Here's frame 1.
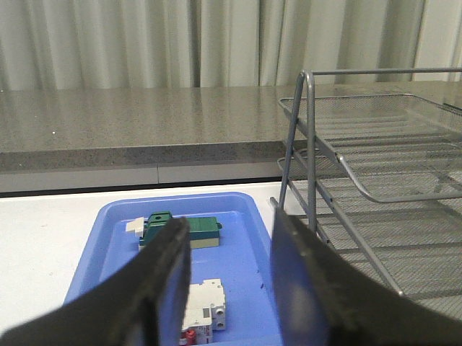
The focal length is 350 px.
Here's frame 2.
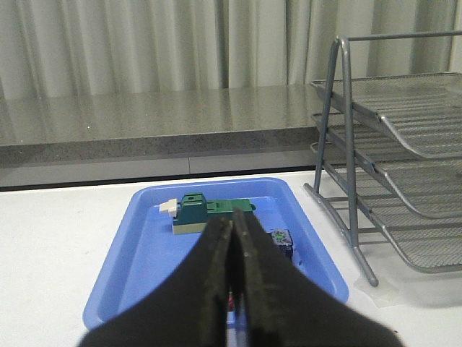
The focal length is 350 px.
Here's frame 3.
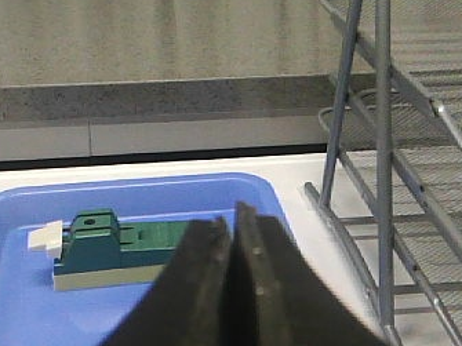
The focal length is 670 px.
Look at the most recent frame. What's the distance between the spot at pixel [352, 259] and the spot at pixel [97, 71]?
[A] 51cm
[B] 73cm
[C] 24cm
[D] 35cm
D
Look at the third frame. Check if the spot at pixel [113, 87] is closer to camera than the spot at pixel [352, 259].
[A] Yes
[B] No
B
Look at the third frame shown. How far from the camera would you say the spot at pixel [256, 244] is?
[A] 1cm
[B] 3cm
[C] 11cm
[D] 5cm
C
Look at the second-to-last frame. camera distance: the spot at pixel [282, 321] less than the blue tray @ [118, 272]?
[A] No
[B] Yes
B
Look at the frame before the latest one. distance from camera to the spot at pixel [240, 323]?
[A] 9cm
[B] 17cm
A
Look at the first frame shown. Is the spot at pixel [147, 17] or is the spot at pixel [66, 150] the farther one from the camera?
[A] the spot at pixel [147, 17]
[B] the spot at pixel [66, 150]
A
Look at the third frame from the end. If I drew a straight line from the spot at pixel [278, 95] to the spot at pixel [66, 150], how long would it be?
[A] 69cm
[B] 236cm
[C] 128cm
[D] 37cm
A
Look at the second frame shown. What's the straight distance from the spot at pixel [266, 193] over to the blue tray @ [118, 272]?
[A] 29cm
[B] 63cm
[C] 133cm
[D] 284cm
A
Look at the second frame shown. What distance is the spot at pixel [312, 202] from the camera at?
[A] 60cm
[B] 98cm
A
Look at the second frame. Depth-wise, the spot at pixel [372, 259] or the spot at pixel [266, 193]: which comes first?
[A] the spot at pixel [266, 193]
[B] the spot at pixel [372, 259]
B
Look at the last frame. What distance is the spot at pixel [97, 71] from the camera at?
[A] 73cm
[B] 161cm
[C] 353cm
A
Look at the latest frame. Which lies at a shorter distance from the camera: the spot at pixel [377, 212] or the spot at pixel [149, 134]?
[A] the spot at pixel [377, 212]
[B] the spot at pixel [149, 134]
A
